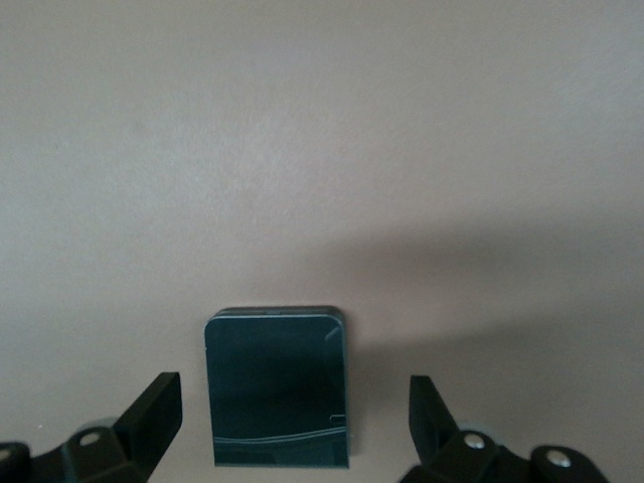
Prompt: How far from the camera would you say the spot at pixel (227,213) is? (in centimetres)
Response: Approx. 21.1 cm

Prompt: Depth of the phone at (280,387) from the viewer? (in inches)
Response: Approx. 7.9 in

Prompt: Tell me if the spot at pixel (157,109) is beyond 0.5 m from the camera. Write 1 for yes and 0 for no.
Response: 0

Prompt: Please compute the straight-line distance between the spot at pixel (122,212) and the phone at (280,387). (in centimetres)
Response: Approx. 12.9 cm

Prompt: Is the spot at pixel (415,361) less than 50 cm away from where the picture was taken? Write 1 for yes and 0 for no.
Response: 1

